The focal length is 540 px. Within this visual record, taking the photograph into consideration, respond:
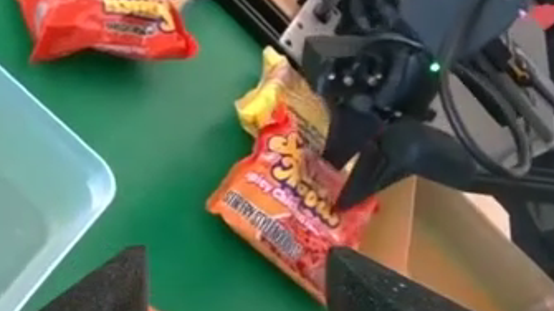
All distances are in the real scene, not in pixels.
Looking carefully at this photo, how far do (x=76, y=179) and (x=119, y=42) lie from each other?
15.0 centimetres

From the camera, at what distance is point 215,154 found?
17.99 inches

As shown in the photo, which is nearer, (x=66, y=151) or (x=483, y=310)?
(x=66, y=151)

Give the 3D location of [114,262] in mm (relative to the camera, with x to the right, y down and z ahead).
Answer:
(-29, 19, 93)

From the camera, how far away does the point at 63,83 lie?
1.251 ft

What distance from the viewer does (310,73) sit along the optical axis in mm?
418

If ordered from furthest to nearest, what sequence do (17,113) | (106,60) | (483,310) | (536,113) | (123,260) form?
(536,113), (483,310), (106,60), (17,113), (123,260)

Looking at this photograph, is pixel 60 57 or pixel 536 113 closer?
pixel 60 57

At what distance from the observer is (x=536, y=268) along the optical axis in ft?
2.034

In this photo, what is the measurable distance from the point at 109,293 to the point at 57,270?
0.834ft

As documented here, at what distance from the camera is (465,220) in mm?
611

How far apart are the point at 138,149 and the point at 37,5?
0.421 ft

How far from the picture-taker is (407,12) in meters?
0.364

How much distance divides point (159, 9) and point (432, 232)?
0.377 meters

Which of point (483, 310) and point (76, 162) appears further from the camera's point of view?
point (483, 310)

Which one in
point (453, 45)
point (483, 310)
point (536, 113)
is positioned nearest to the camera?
point (453, 45)

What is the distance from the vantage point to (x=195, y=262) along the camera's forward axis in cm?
38.0

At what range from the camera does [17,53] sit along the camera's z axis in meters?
0.367

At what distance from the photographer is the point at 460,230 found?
24.28 inches

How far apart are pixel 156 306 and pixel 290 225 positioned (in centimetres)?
12.8

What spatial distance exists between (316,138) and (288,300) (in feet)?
0.476

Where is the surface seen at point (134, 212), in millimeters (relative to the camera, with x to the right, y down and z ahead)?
(-101, 40, 365)

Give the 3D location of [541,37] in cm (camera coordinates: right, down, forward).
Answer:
(59.0, -26.7, 133.5)
